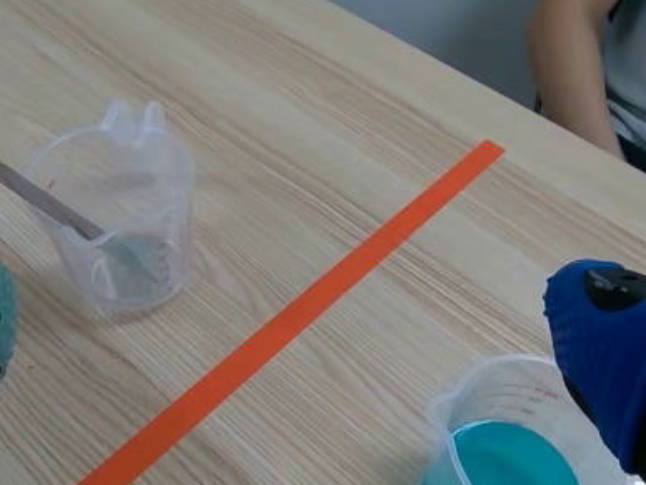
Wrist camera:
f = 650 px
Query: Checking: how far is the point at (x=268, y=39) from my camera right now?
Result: about 24.2 inches
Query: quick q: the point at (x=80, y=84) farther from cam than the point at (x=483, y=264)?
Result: yes
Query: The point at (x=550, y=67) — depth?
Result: about 29.6 inches
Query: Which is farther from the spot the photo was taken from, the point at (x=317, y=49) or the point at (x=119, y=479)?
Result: the point at (x=317, y=49)
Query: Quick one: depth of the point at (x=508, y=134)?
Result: about 21.7 inches
